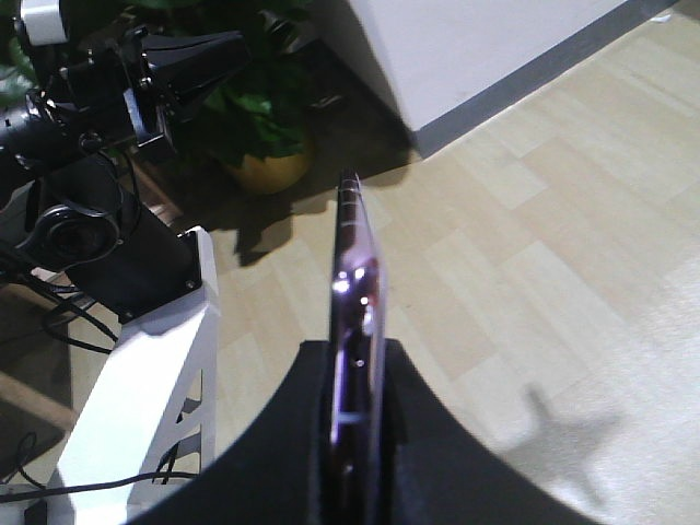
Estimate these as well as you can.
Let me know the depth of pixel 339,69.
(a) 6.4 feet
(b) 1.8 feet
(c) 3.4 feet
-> (a)
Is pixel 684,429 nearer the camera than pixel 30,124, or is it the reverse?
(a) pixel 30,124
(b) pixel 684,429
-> (a)
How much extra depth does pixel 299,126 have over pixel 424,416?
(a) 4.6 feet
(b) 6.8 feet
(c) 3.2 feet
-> (a)
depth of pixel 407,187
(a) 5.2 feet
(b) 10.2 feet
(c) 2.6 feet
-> (a)
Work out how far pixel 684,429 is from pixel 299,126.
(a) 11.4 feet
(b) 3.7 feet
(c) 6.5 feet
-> (b)
